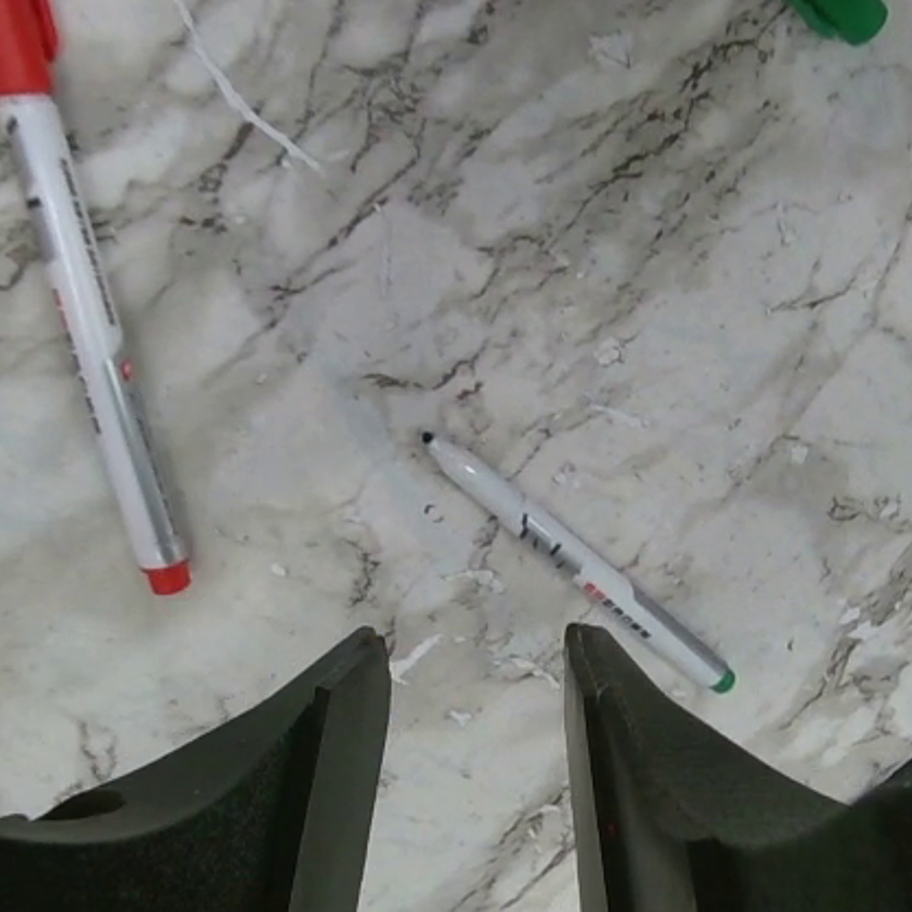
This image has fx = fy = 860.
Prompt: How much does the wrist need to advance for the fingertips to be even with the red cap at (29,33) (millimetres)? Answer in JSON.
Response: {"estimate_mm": 80}

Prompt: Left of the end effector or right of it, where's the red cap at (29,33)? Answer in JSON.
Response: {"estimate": "left"}

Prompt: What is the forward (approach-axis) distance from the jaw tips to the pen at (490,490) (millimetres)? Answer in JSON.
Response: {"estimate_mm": 64}

